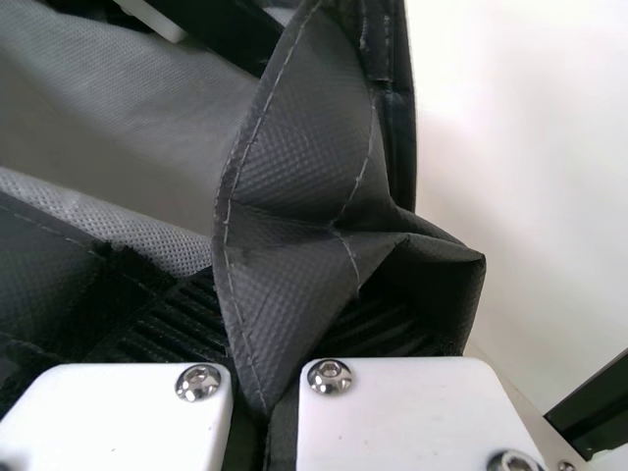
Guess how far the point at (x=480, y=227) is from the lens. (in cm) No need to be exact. About 32 centimetres
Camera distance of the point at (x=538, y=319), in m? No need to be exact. About 0.30 metres
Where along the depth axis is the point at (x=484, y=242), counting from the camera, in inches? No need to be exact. About 13 inches
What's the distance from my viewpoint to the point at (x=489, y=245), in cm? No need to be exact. About 32 centimetres
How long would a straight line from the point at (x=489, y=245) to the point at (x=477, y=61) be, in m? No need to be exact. About 0.14 metres
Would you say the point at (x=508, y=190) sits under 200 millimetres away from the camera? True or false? False
